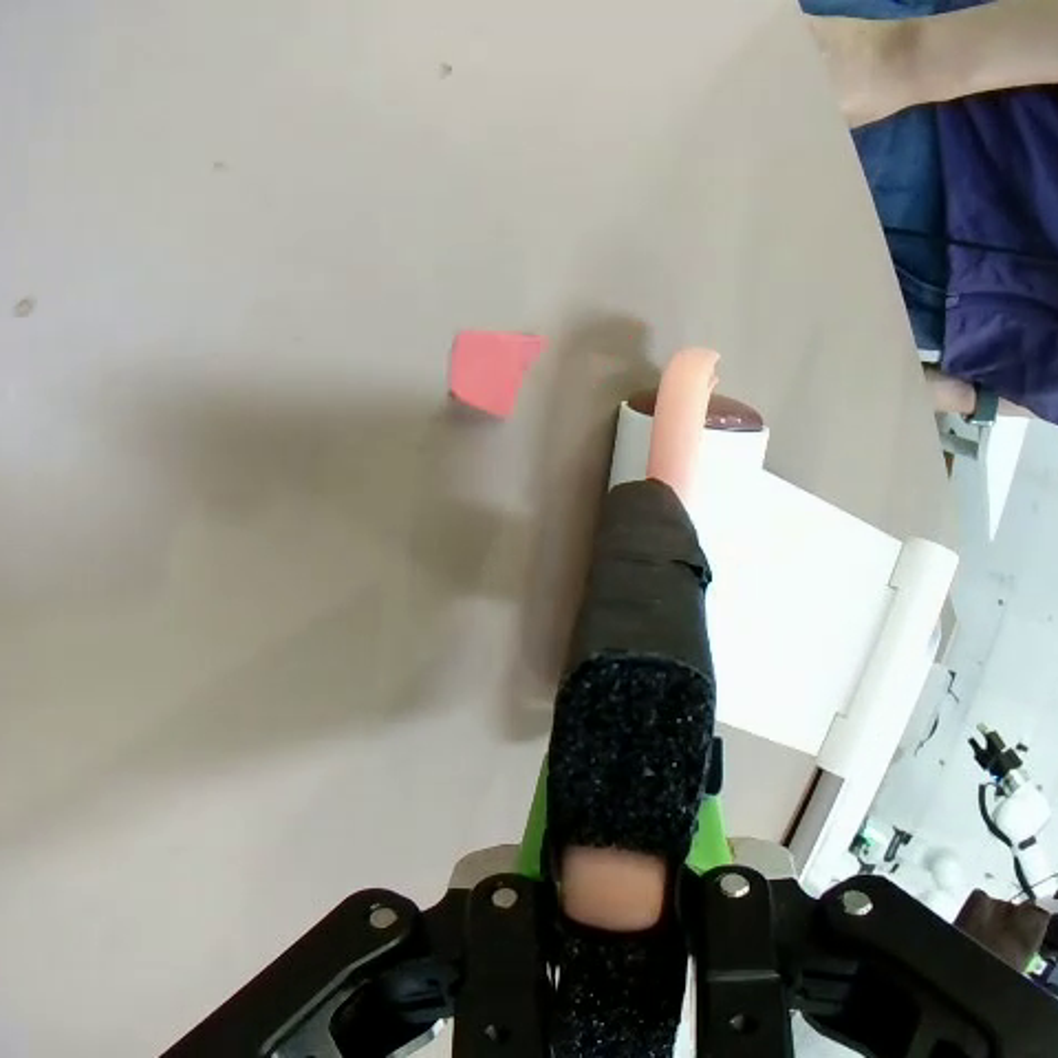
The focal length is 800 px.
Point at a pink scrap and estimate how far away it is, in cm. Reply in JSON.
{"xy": [494, 369], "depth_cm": 18.7}
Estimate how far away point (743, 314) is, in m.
0.279
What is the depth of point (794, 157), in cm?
27.5
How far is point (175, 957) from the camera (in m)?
0.159
